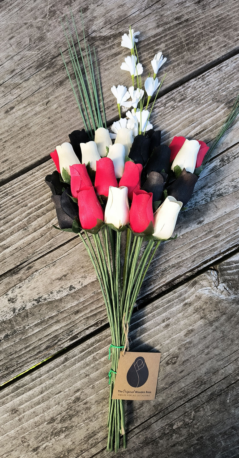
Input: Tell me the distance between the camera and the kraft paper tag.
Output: 38.8 centimeters
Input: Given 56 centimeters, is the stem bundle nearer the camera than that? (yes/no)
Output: yes
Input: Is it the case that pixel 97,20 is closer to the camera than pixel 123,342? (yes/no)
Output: no
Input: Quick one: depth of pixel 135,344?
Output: 41.8 centimeters
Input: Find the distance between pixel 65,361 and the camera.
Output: 41.7 centimeters
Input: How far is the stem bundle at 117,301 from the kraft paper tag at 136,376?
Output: 9.0 centimeters
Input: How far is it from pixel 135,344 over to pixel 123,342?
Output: 3.2 centimeters
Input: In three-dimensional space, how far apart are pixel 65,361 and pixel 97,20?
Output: 44.1 centimeters
